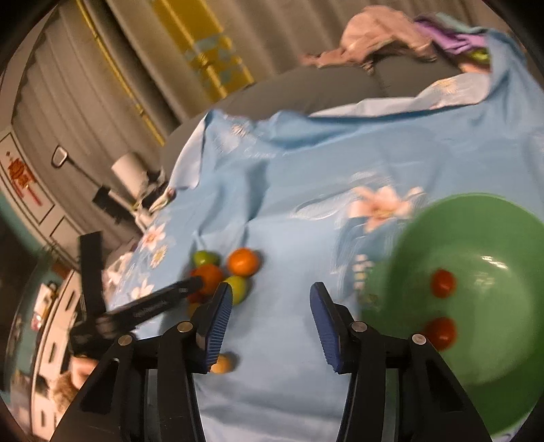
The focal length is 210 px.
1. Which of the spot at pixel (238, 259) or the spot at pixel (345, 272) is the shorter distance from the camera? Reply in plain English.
Looking at the spot at pixel (238, 259) and the spot at pixel (345, 272), the camera sits closer to the spot at pixel (345, 272).
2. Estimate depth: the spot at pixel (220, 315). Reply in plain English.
Judging by eye, the spot at pixel (220, 315) is 3.6 inches from the camera.
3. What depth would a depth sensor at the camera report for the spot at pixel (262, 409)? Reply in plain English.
From the viewpoint of this photo, the spot at pixel (262, 409) is 5.8 inches away.
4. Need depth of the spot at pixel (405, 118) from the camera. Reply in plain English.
From where the picture was taken, the spot at pixel (405, 118) is about 14.6 inches away.
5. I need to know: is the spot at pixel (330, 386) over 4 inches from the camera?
yes
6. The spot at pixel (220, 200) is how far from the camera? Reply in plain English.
The range from the camera to the spot at pixel (220, 200) is 18.5 inches.
